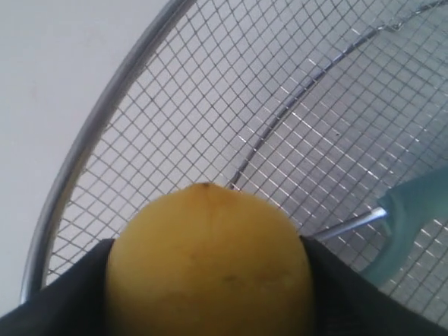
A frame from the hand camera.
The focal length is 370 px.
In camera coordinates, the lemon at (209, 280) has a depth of 3.2 inches.
